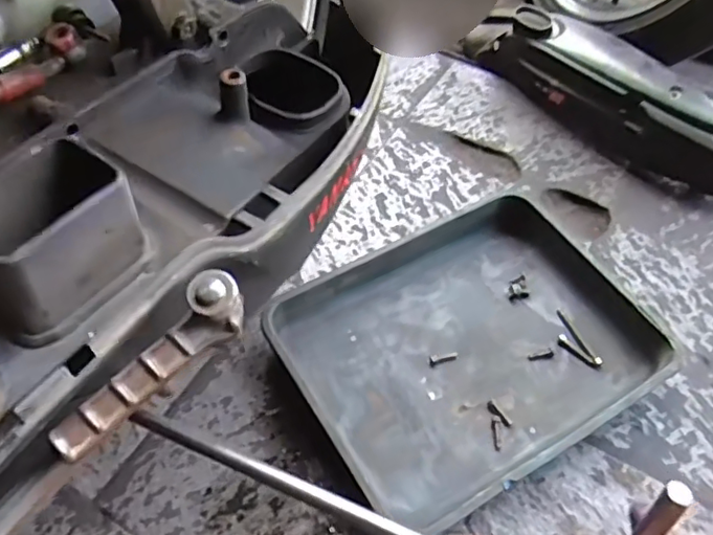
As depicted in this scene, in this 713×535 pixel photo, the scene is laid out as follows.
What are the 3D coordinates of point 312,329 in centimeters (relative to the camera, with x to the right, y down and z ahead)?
(-4.7, 6.5, 65.0)

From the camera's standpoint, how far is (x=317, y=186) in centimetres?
29.0

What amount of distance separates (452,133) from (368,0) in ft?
1.865

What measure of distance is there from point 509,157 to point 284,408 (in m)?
0.457

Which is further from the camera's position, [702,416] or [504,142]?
[504,142]

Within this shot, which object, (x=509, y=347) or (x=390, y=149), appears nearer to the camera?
(x=509, y=347)

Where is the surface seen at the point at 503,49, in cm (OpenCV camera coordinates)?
(21.9, -32.5, 92.6)

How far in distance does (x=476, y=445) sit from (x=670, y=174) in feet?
1.542

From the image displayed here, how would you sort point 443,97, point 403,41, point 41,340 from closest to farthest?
point 41,340
point 443,97
point 403,41

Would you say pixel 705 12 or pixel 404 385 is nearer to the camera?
pixel 404 385

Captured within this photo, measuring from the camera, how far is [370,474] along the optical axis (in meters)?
0.575

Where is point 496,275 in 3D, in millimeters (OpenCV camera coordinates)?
(162, 10, 715)

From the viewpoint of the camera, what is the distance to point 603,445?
608 mm

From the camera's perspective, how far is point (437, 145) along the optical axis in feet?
2.774

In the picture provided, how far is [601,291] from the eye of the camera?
670 mm

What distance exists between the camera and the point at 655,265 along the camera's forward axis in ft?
2.410

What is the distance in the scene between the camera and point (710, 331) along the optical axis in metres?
0.685

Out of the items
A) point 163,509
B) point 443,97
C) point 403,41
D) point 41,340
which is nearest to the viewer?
point 41,340

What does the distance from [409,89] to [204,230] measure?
0.695m

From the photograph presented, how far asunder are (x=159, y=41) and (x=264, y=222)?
4.84 inches

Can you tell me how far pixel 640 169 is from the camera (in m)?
0.831

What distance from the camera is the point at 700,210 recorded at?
796mm

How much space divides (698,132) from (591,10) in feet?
0.891
